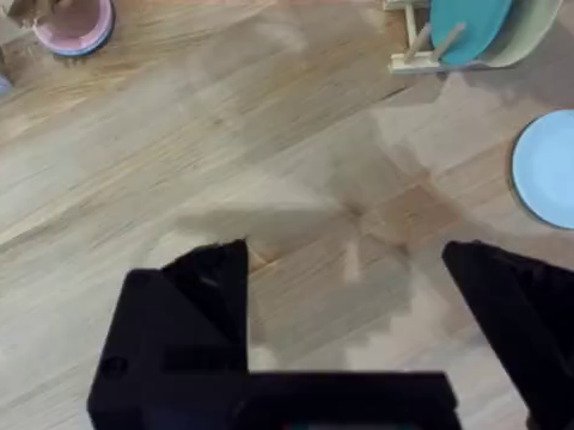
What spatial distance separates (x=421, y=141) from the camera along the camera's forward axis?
43.8cm

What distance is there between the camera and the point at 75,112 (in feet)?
1.366

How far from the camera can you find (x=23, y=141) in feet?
1.343

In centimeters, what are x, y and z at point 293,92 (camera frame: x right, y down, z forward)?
(0.6, -12.1, 43.4)

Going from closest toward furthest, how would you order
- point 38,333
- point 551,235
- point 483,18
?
point 483,18 < point 38,333 < point 551,235

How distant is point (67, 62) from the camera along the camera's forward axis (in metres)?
0.421

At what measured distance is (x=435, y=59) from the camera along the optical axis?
1.383 ft

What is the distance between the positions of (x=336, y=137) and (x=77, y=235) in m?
0.269

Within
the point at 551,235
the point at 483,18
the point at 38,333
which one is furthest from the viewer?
the point at 551,235

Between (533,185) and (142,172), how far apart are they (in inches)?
14.71

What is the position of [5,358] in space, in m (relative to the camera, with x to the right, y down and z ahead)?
(-0.265, 0.136, 0.387)

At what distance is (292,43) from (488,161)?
224mm

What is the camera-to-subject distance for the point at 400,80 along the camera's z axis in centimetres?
44.3

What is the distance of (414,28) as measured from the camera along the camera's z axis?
1.449ft

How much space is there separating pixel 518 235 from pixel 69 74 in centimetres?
46.5

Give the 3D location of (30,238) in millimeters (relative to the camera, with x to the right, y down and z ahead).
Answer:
(-248, 23, 400)

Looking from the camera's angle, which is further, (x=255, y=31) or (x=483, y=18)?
(x=255, y=31)

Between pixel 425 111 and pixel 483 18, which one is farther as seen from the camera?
pixel 425 111

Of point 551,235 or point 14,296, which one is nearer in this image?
point 14,296

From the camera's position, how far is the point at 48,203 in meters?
0.405

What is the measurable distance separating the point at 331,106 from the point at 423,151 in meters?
0.099

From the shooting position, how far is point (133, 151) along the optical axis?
1.367ft

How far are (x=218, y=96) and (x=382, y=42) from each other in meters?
0.172
